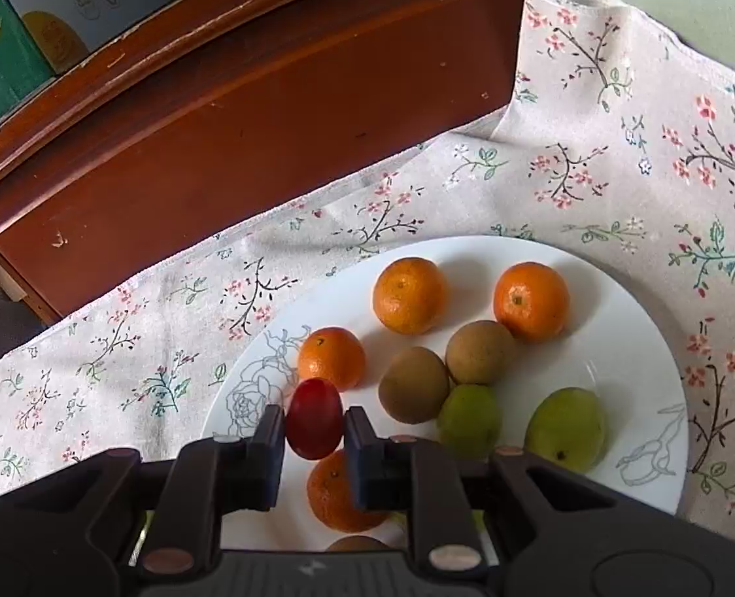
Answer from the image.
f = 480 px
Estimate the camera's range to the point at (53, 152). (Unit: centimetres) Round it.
26 centimetres
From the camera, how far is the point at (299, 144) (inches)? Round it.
12 inches
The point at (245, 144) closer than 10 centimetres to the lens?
no
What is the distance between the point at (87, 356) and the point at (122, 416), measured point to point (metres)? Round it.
0.09 metres
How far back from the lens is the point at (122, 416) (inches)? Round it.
10 inches
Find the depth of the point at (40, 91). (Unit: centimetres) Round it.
22 centimetres
